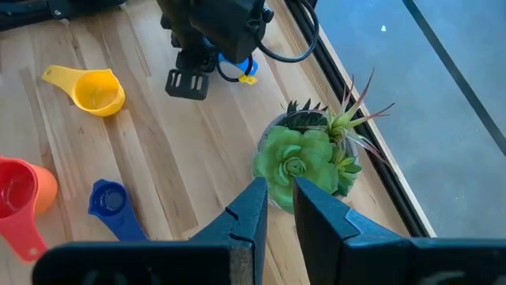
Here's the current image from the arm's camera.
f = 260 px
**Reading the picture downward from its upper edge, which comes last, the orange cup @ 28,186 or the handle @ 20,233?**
The handle

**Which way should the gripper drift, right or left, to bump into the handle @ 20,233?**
Left

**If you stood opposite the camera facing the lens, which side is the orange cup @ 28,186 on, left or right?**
Right

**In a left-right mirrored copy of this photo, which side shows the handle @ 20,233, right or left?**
Right

